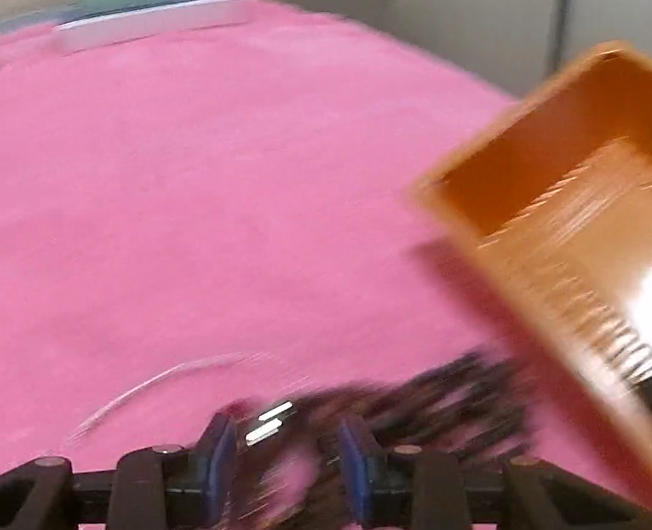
The distance from the camera to the tray at (626, 128) is 13.8 in.
From the viewpoint of this photo, the point at (159, 87) is 24.6 in away.
Measured from the camera, the point at (453, 500) is 3.1 in away.
When the point at (161, 11) and the point at (355, 435) are compared by camera distance, the farther is the point at (161, 11).
Between the point at (538, 304) and the point at (67, 18), the one closer to the camera is the point at (538, 304).
As far as I can tell, the point at (455, 32) is 66.8 in from the camera.
